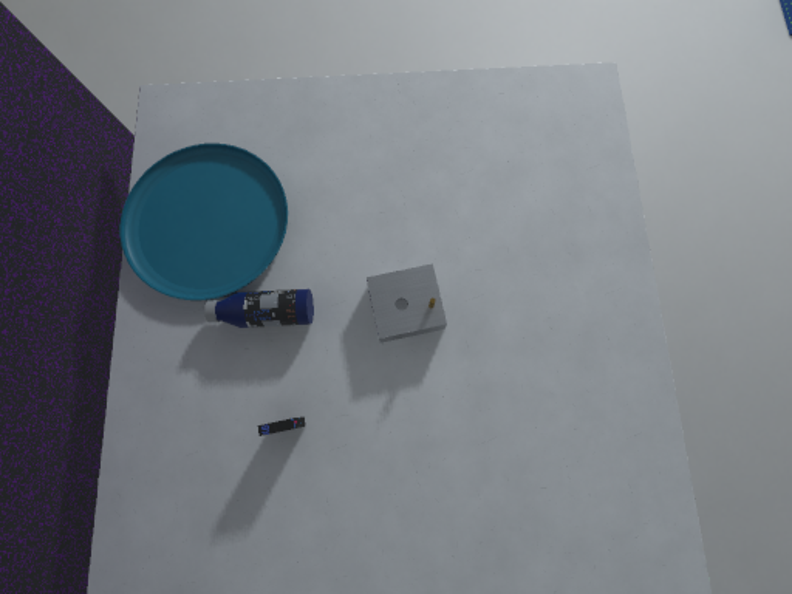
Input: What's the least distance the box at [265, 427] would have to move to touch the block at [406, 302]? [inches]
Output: 5.6 in
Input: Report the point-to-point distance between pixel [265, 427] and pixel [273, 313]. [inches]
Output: 5.7 in
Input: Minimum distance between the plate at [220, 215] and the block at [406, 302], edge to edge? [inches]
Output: 5.3 in
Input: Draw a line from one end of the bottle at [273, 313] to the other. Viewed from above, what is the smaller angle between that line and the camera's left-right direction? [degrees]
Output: 3°
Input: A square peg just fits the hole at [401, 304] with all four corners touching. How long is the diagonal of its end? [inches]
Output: 0.7 in
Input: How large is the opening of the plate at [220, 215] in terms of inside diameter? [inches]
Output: 9.4 in
